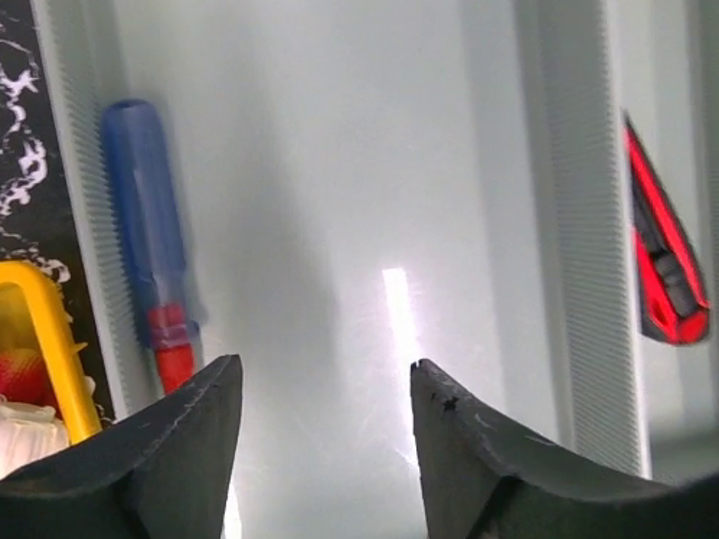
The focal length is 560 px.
1. Checking: how far is the surface at x=199, y=301 from my camera right now? Measure in inches.
7.8 inches.
2. distance the surface at x=160, y=490 and the blue-handled screwdriver at x=150, y=254
Measure in inches.
4.8 inches.
3. distance from camera to the blue-handled screwdriver at x=150, y=254? Measure in inches.
7.2 inches.
4. If I'm looking through this camera, how far away is the surface at x=297, y=301? Measure in inches.
8.0 inches.
5. What's the distance to the surface at x=139, y=12 from the camera position? Measure in inches.
7.4 inches.
6. hey which is further back, the surface at x=160, y=175 or the surface at x=160, y=490
The surface at x=160, y=175.
7. What's the z-distance of the surface at x=141, y=288 from the camera? Measure in inches.
7.2 inches.
8. Is the surface at x=337, y=72 at less than 10 inches from the camera?
Yes.
